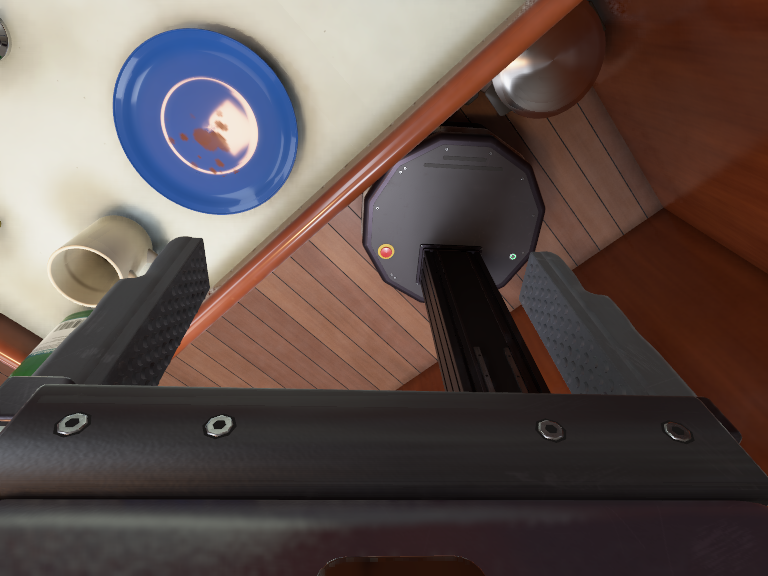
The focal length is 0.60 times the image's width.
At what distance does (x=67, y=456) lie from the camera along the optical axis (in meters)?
0.063

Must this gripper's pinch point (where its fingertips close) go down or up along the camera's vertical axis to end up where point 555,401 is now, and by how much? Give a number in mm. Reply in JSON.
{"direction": "down", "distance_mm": 26}

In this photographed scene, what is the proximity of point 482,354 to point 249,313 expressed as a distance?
1.069 meters

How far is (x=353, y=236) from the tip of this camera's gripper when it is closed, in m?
1.441

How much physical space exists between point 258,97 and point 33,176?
29.2 centimetres

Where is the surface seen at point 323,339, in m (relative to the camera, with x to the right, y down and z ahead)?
(-0.235, 0.200, 1.806)

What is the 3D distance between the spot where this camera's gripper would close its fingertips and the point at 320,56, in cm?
42.3

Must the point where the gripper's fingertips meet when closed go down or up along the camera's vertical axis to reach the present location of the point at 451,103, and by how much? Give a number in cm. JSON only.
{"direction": "up", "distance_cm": 18.7}

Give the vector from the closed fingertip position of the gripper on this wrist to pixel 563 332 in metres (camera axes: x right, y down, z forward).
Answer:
(0.057, 0.019, -0.030)

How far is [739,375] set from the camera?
42.21 inches

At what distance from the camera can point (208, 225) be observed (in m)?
0.596

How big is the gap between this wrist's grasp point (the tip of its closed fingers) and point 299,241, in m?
0.411

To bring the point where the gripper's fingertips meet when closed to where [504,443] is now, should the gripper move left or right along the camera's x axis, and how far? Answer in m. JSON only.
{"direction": "right", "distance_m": 0.023}

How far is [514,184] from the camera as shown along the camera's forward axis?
4.113 ft

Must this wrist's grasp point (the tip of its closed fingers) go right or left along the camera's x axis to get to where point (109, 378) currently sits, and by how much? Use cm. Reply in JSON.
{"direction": "left", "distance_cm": 5.2}

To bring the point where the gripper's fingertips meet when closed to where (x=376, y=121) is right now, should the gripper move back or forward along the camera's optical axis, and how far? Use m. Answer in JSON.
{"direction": "forward", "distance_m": 0.377}

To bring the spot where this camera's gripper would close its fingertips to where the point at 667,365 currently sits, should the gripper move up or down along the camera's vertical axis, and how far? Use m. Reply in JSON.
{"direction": "down", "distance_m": 0.025}

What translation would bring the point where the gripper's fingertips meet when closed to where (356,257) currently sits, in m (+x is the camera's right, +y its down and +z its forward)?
(-0.091, -0.101, 1.469)

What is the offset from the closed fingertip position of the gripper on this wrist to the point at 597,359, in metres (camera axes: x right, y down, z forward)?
(0.058, 0.024, -0.047)
